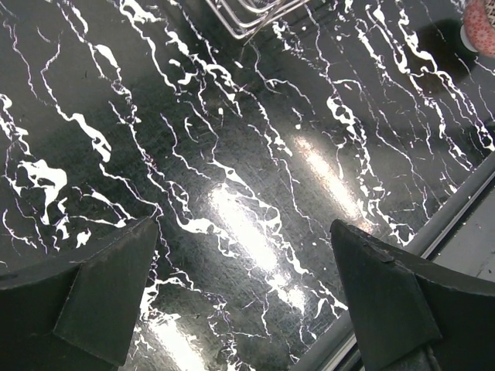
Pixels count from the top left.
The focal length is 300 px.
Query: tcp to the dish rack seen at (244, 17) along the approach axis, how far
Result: The remaining forward travel before the fingers are even with the dish rack seen at (244, 17) is 288 millimeters.
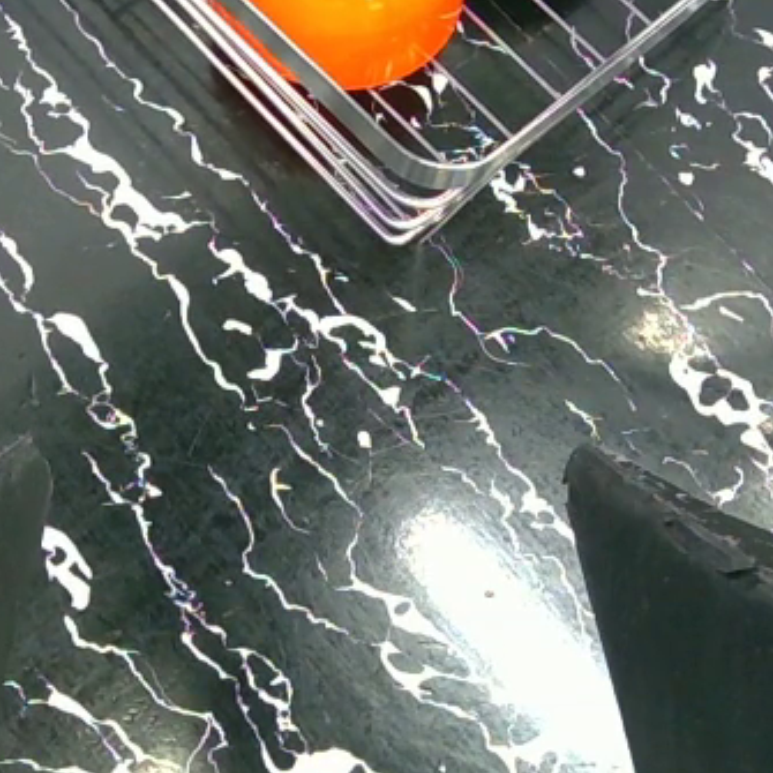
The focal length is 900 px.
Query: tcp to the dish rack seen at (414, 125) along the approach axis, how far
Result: The remaining forward travel before the fingers are even with the dish rack seen at (414, 125) is 253 millimeters.
